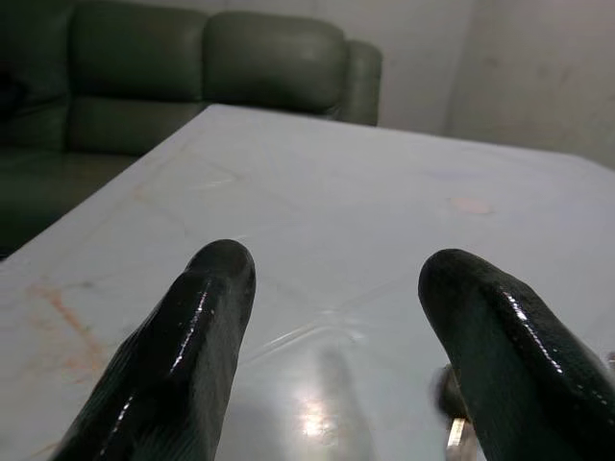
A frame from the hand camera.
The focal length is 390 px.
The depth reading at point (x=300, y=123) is 35.5 inches.
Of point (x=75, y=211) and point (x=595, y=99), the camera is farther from point (x=595, y=99).
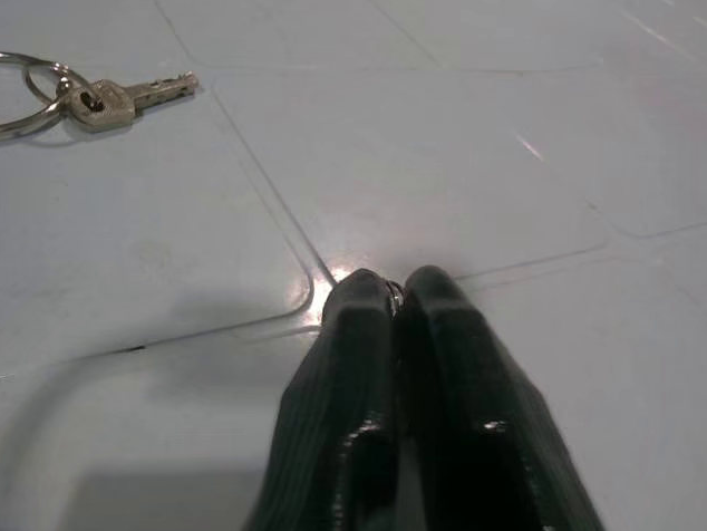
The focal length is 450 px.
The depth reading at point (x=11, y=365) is 3.7 inches.
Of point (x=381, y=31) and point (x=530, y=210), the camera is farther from point (x=381, y=31).
